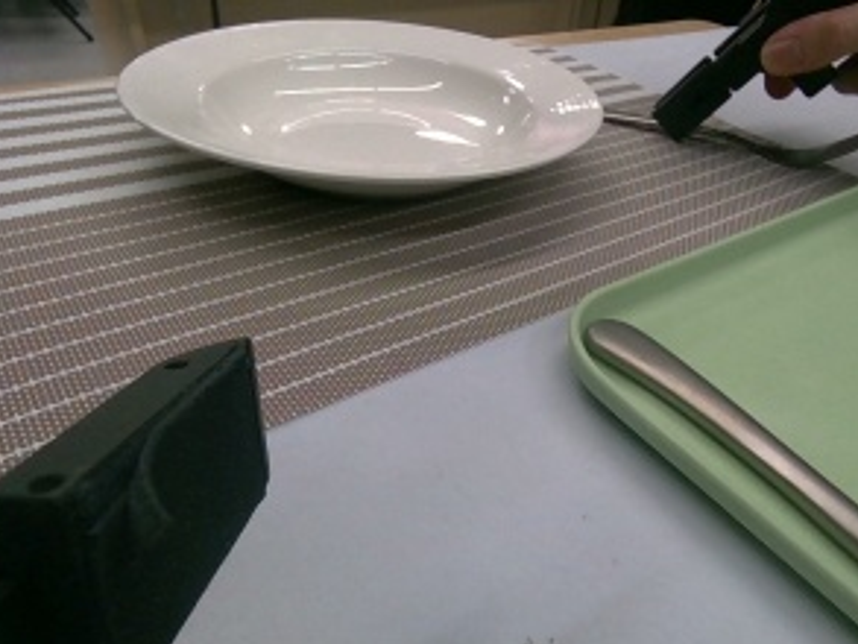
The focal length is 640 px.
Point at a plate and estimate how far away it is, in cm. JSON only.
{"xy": [358, 98], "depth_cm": 34.3}
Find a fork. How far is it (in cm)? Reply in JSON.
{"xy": [800, 156], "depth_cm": 37.0}
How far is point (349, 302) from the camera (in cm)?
21.9
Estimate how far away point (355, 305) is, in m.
0.218
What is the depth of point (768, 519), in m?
0.151
